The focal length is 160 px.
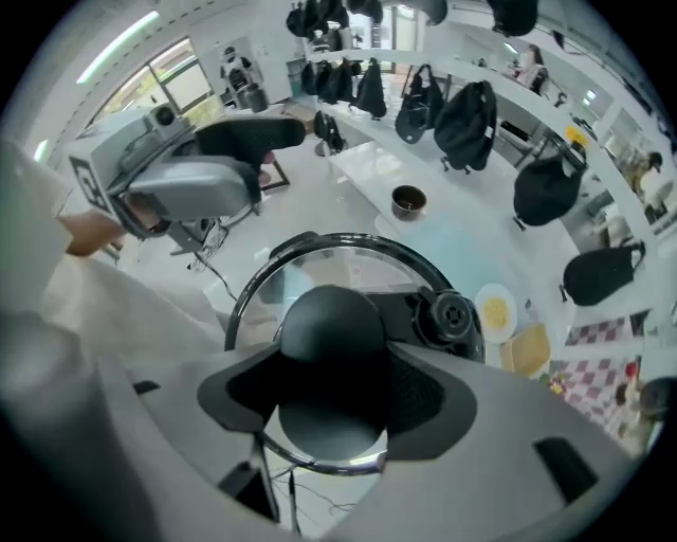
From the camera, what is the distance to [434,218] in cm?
41.7

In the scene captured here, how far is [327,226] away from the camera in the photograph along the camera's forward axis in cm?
126.0

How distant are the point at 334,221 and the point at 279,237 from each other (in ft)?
1.55

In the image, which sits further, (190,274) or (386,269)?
(190,274)

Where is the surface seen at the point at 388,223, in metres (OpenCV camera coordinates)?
(0.382, -0.315, 1.121)

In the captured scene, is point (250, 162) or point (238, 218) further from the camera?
point (238, 218)

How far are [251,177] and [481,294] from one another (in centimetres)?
49.3

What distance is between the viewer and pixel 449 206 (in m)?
0.44

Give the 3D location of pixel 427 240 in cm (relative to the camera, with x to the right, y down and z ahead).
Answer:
(24.6, -7.0, 39.4)

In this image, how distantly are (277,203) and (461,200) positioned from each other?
1442 millimetres

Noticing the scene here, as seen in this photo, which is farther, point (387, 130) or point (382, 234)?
point (382, 234)

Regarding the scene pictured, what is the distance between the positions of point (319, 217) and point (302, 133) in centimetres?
123.1

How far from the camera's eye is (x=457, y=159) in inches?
13.80

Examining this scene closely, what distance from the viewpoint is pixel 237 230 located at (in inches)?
53.39

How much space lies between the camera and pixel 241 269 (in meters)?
1.20

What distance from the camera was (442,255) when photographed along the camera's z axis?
374 mm

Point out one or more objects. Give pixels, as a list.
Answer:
- shiny see-through lid (316,265)

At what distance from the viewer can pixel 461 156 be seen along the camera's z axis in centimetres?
32.9
